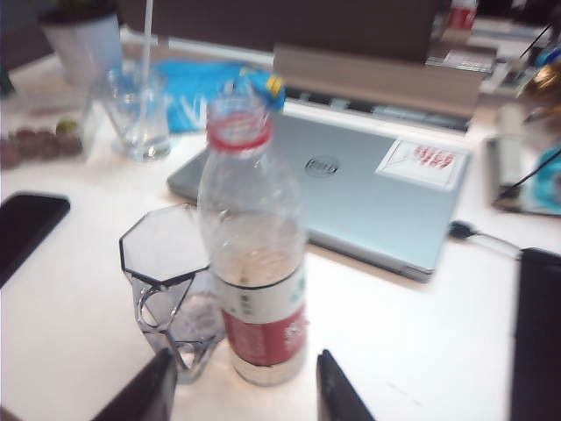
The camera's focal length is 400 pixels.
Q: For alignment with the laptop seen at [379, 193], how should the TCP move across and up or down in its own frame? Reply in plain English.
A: To line the gripper up with the laptop seen at [379, 193] in its own frame, it should move 10.9 centimetres right and 14.2 centimetres down.
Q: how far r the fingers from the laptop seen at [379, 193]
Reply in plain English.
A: The Euclidean distance from the gripper fingertips to the laptop seen at [379, 193] is 38.4 centimetres.
